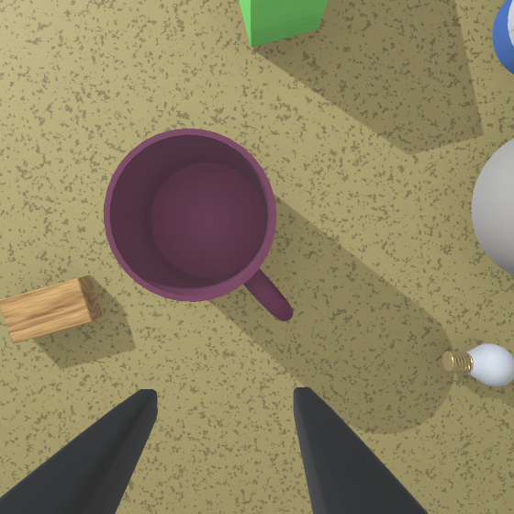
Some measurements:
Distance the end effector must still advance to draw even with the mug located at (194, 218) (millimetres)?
128 mm.
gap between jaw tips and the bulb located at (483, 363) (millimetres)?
196 mm.
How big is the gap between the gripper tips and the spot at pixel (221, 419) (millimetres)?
151 mm.
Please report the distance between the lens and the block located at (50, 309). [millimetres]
237 mm.
